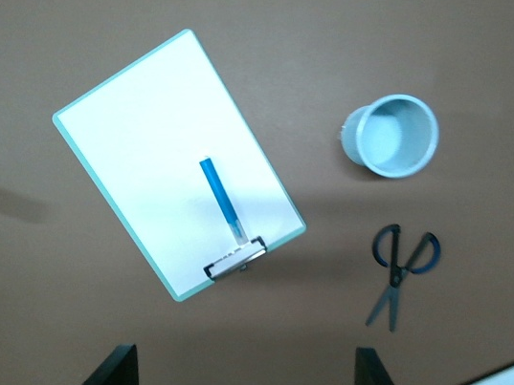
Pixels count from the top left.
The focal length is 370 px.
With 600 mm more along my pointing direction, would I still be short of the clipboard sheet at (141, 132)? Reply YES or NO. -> NO
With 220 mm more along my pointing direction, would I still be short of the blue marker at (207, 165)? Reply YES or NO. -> YES
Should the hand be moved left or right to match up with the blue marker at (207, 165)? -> left
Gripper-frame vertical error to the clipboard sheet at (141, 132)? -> up by 5.6 in
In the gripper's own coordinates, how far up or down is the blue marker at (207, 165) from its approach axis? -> up by 3.8 in
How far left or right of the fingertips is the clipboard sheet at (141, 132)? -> left by 6.5 in
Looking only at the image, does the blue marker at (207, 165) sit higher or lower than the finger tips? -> higher
